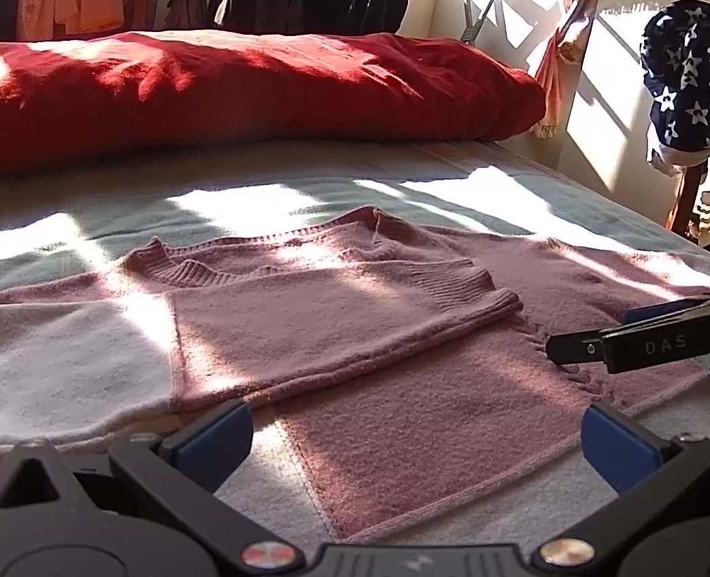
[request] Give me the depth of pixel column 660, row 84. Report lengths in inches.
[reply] ~37.8 inches
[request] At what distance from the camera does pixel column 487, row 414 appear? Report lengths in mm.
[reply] ~251 millimeters
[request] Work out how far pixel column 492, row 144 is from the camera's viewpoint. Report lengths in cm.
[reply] ~95.1 centimeters
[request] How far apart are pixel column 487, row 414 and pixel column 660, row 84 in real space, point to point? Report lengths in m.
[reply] ~1.097 meters
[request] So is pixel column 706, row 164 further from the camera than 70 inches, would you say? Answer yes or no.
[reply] no
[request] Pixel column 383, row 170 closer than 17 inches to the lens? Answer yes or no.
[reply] no
